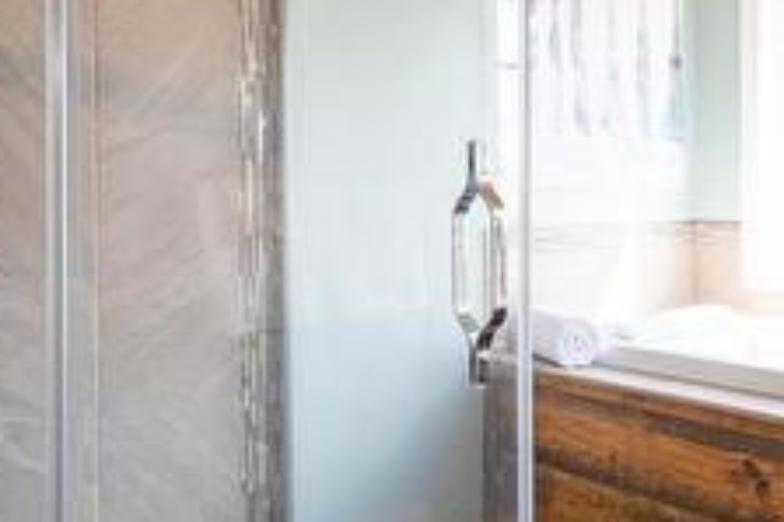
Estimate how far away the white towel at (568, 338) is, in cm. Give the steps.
Edges: (532, 335), (606, 335)
True span ≈ 20.0 cm
Span in pixels = 606 − 532 = 74 px
Focal length ≈ 750 px
Distance = focal length × true span / span in pixels = 750 × 20.0 / 74 = 202.7 cm
